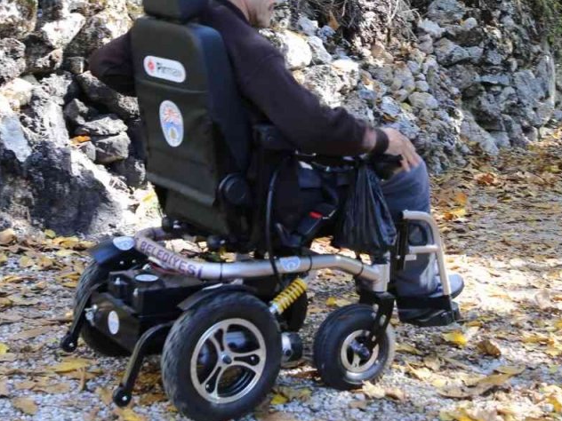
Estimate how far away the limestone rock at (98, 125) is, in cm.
653.5
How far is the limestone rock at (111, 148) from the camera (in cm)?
647.3
